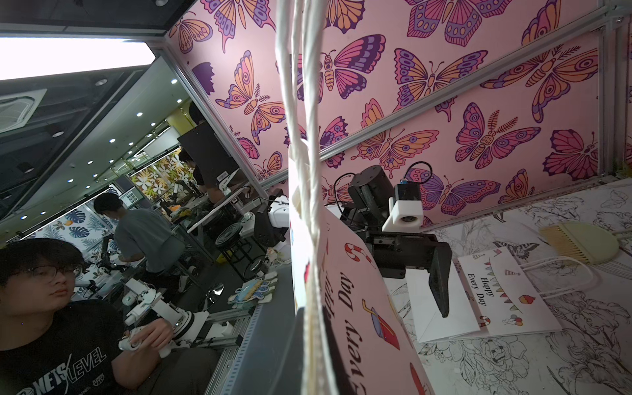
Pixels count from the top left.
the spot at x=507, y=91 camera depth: 60.2 cm
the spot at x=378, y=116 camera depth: 69.8 cm
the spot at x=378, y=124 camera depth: 67.9 cm
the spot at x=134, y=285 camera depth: 88.4 cm
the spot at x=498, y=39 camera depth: 55.3 cm
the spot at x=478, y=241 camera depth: 65.7 cm
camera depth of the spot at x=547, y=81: 57.4 cm
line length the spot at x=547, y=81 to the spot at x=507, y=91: 8.6 cm
